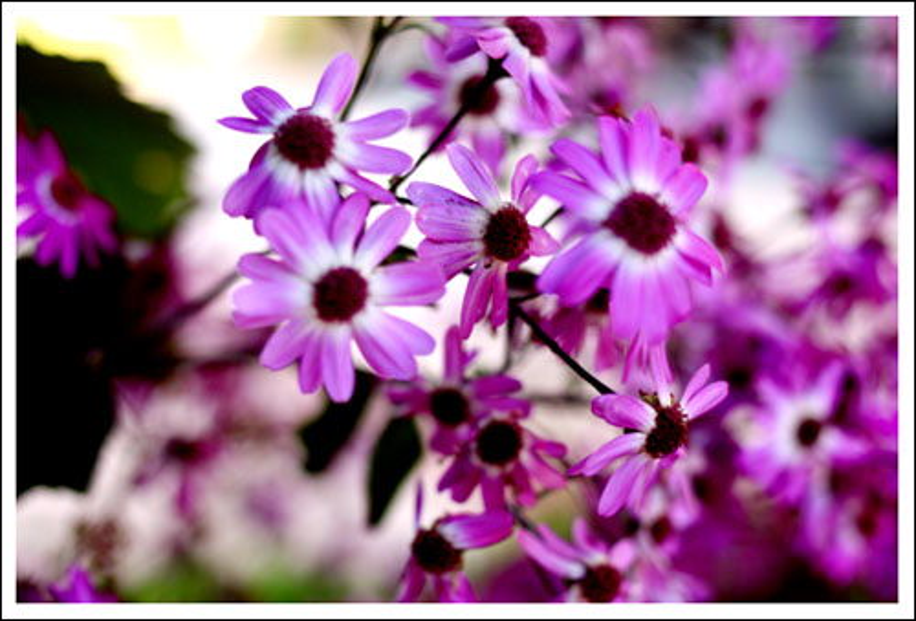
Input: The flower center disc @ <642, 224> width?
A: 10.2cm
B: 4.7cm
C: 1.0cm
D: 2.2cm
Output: C
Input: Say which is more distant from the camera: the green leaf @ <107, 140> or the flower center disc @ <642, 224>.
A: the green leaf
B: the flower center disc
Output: A
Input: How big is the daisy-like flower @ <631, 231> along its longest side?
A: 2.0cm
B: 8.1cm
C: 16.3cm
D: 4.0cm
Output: D
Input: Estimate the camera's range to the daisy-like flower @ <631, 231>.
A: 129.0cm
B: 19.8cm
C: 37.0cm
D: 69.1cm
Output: B
